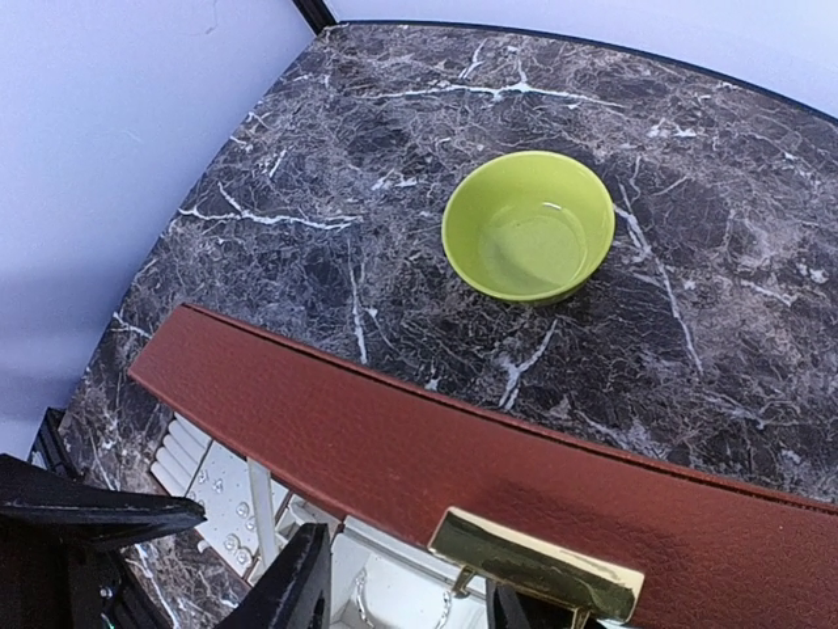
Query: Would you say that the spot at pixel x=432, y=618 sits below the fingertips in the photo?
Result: Yes.
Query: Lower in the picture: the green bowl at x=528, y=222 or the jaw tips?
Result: The jaw tips.
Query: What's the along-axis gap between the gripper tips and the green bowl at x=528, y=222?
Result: ~25.1 cm.
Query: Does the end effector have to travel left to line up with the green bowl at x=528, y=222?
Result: No.
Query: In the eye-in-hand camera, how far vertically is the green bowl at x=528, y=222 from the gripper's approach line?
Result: Up: 1.3 cm.
